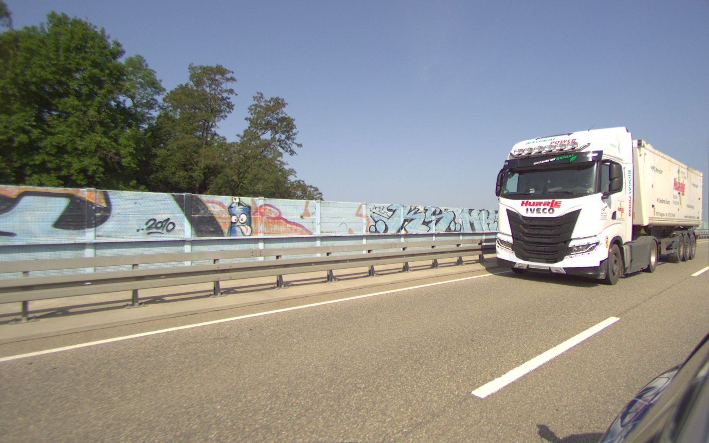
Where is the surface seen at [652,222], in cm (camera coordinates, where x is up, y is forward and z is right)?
(-13, 1104, 912)

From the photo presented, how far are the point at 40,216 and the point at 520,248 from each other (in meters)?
10.8

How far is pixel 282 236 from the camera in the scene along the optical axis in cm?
1084

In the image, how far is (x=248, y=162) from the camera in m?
28.8

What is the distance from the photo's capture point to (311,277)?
365 inches

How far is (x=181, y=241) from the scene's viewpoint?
906 centimetres

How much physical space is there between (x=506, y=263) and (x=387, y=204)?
507 cm

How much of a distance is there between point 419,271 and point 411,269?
459mm

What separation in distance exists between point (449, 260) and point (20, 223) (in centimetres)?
1176

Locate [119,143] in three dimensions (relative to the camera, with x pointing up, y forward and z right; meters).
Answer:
(4.71, 24.44, -15.36)

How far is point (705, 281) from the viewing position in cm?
942

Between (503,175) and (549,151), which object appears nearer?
(549,151)

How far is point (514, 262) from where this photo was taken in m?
9.78

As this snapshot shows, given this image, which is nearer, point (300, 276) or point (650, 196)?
point (300, 276)

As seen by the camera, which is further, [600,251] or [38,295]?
[600,251]

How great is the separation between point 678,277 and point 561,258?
4.01 metres

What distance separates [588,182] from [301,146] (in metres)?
28.4

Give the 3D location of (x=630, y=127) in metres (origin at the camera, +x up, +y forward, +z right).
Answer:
(2.29, 9.75, 7.48)

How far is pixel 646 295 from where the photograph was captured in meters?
7.50

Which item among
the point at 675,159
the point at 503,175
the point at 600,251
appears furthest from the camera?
the point at 675,159

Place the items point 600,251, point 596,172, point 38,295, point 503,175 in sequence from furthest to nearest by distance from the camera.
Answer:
point 503,175 → point 596,172 → point 600,251 → point 38,295

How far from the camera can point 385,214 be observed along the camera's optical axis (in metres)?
13.7

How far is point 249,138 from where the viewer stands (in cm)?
3129
